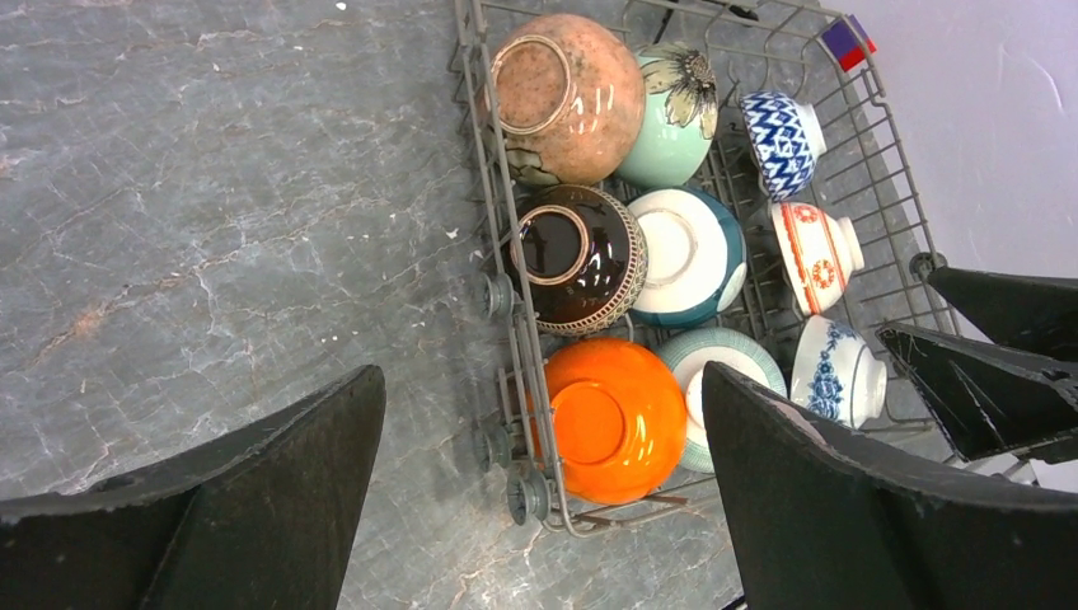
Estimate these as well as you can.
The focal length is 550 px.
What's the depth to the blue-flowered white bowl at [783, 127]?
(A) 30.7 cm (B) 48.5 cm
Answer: B
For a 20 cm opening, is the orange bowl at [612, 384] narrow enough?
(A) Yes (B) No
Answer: A
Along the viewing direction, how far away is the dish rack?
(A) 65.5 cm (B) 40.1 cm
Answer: A
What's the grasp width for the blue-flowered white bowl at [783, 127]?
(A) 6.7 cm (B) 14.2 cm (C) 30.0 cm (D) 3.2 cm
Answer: A
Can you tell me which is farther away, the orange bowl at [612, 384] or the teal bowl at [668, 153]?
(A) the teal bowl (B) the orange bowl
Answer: A
